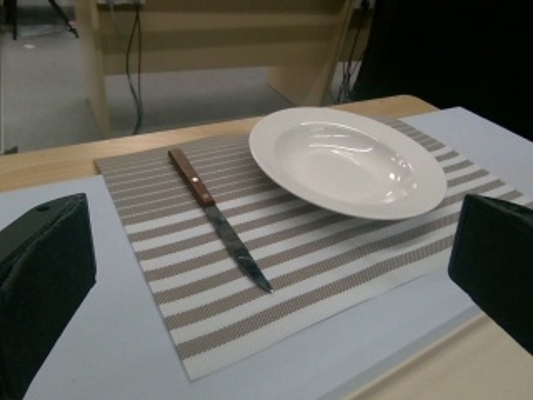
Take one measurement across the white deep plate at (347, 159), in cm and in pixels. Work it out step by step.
Physical span: about 20.9 cm
Edges: (252, 131), (443, 195)
Span in pixels = sqrt((443 - 252)^2 + (195 - 131)^2) = 201 px
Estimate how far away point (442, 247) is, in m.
0.35
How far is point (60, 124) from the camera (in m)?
1.71
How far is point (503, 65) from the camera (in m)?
0.95
